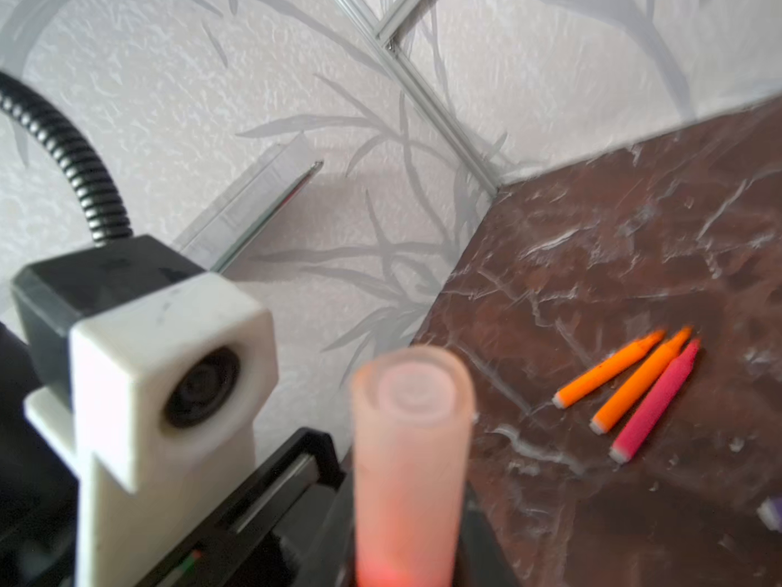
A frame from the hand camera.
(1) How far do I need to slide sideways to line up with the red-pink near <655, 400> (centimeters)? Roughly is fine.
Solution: right by 22 centimeters
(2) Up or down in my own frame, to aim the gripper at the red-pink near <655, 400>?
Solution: down
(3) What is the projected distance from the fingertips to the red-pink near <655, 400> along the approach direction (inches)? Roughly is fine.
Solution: 7 inches
